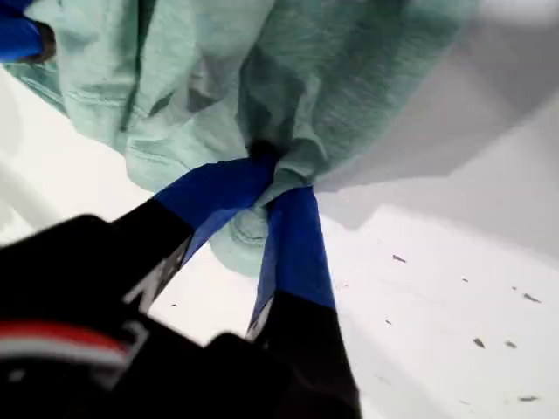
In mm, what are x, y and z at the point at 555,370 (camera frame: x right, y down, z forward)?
(106, 61, 164)

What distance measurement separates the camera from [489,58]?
112 millimetres

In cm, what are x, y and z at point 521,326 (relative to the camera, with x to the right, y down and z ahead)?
(8.9, 4.2, 15.7)

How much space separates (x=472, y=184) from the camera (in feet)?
0.442

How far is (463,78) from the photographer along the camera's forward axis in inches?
4.65

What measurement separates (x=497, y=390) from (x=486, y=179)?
0.343 feet

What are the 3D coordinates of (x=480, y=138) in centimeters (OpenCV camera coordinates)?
(5.9, -2.1, 12.5)

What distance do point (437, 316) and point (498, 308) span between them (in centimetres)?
2.6

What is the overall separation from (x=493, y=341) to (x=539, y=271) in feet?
0.140

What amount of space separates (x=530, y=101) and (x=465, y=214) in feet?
0.139

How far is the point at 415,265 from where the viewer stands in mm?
168

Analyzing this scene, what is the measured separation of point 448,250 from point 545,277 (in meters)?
0.030

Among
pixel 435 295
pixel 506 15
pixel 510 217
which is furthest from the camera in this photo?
pixel 435 295

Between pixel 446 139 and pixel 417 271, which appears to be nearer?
pixel 446 139

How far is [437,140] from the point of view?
132 mm

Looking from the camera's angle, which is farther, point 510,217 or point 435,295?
point 435,295

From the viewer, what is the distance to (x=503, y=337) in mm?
165

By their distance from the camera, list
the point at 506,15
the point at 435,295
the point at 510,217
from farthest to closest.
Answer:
the point at 435,295 → the point at 510,217 → the point at 506,15

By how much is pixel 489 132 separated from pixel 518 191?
0.021m

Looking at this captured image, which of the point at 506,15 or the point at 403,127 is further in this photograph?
the point at 403,127

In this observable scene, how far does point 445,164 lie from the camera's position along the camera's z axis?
136 mm

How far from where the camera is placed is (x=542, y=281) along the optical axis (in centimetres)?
14.1

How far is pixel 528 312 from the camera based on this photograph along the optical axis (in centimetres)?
15.2
